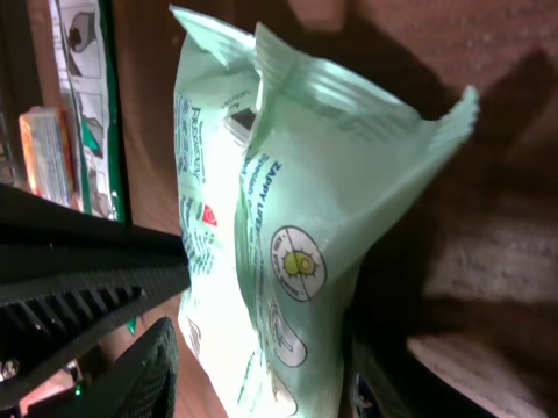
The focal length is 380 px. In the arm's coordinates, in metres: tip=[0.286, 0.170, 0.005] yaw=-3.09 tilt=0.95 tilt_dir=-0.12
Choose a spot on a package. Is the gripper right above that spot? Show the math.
Package: at (341, 156)
Going straight down, the gripper lands at: (252, 345)
Offset right in the picture ≈ 0.023 m
Offset up in the picture ≈ 0.051 m
Picture right, in the arm's axes = (cos(yaw), sin(yaw)) = (cos(-3.09), sin(-3.09)) = (-0.999, -0.052)
Picture up, in the arm's axes = (-sin(yaw), cos(yaw)) = (0.052, -0.999)
Move = offset right · picture right + offset up · picture up = 0.023 · (-0.999, -0.052) + 0.051 · (0.052, -0.999) = (-0.020, -0.052) m
Target = tip + move = (0.286, 0.170) + (-0.020, -0.052) = (0.266, 0.118) m
Distance to move = √((-0.020)² + (-0.052)²) = 0.056 m
Lined up (within 0.02 m)? 0.056 ≥ 0.02, so no
